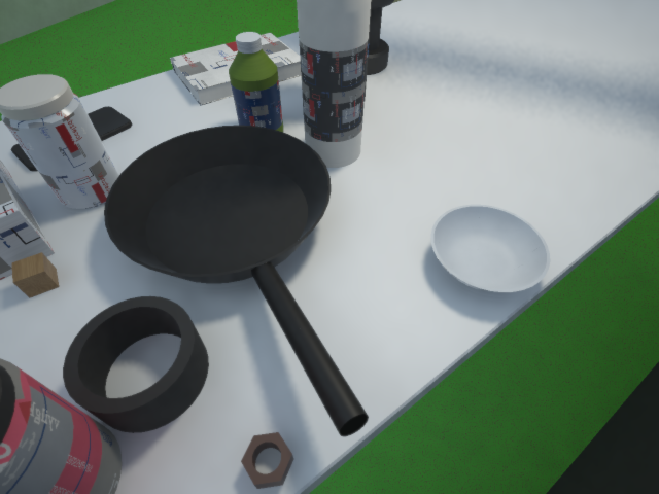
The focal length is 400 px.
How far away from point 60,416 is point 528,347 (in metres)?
1.251

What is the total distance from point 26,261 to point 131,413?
8.52 inches

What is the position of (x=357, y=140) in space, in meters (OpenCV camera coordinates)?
(0.036, -0.137, 0.511)

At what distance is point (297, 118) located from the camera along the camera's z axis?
599 millimetres

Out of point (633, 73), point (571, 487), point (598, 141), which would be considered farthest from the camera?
point (571, 487)

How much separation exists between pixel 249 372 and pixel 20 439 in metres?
0.171

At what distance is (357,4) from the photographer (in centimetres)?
38.4

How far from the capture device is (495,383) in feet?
3.715

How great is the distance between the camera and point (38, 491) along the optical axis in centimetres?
21.2

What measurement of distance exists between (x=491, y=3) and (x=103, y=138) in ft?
2.829

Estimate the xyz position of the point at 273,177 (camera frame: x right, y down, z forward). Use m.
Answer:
(-0.071, -0.089, 0.505)

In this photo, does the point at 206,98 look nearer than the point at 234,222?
No

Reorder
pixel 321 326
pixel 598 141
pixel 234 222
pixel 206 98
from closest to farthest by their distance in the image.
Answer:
1. pixel 321 326
2. pixel 234 222
3. pixel 598 141
4. pixel 206 98

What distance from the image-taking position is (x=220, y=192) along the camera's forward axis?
0.487m

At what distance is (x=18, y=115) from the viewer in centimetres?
37.7

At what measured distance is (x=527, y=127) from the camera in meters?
0.583

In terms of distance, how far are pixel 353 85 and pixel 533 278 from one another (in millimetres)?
277

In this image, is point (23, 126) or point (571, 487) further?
point (571, 487)

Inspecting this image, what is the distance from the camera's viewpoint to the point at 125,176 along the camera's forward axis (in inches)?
17.66

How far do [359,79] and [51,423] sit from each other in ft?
1.345

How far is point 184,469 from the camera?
0.296 meters

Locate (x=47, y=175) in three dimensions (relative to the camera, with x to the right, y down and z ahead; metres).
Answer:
(-0.306, -0.078, 0.431)

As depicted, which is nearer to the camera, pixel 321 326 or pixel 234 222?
pixel 321 326
